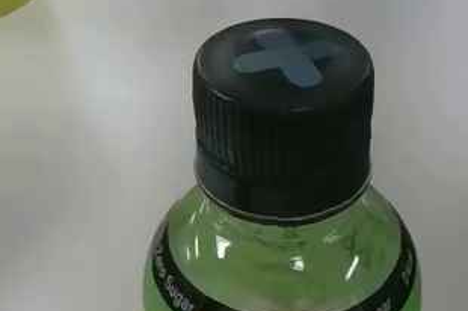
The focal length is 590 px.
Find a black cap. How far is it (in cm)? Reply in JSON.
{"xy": [286, 120], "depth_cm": 8.9}
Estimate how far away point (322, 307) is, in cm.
11.0
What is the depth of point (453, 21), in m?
0.546
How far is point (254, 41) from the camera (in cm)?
9.8
